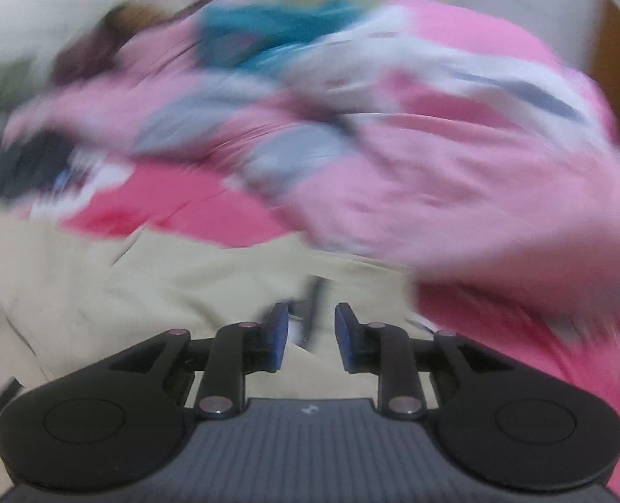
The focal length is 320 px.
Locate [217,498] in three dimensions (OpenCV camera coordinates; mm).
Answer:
(-14, 37, 36)

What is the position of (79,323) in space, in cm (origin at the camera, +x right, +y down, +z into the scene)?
(-19.7, 6.4, 21.7)

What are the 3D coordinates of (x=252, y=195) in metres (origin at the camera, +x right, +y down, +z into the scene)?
(-0.092, -0.091, 0.505)

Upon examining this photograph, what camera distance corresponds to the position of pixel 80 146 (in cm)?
46.2

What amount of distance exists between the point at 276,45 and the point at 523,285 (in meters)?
0.65

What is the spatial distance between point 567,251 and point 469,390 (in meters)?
0.31

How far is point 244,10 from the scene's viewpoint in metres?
0.55

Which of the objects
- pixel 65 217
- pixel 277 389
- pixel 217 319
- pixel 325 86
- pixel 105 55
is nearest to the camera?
pixel 277 389

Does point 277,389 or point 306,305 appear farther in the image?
point 306,305

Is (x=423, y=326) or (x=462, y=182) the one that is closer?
(x=423, y=326)

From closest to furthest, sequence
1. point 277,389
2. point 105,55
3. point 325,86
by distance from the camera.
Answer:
1. point 277,389
2. point 325,86
3. point 105,55

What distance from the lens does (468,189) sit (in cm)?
36.0

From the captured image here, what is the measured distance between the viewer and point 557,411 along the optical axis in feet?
0.15

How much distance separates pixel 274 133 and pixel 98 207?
31.7 centimetres

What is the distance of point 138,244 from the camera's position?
304mm

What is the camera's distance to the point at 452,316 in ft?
1.17

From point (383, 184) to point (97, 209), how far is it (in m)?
0.41

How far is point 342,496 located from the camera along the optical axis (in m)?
0.04

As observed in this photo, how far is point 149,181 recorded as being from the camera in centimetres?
46.3

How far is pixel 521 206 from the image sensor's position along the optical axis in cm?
30.6

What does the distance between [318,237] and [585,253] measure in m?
0.32

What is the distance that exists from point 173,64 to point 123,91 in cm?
21.3

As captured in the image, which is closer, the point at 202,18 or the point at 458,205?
the point at 458,205
